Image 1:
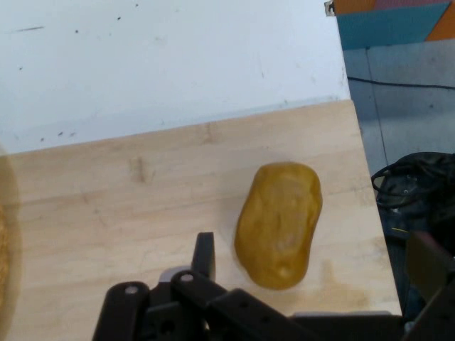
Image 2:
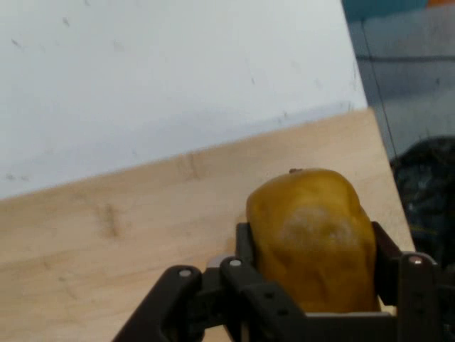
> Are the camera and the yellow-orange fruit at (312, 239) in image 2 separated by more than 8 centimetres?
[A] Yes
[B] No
[A] Yes
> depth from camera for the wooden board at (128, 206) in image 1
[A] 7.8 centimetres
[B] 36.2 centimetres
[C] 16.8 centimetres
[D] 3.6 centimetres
[B] 36.2 centimetres
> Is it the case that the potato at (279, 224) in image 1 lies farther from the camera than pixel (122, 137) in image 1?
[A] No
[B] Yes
[A] No
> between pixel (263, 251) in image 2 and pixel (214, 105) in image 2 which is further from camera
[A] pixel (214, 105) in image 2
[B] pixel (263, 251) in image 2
[A] pixel (214, 105) in image 2
